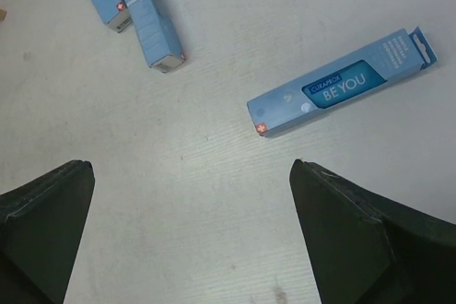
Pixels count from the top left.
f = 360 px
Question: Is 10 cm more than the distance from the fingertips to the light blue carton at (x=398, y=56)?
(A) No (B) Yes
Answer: (A) No

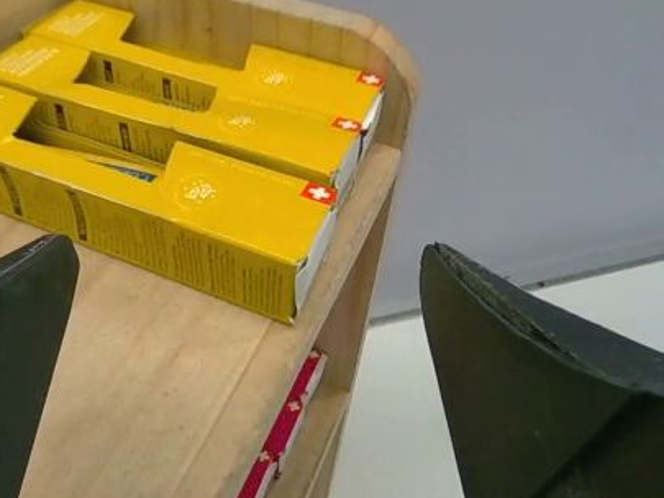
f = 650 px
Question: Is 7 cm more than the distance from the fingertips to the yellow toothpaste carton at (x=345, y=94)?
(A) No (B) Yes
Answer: (A) No

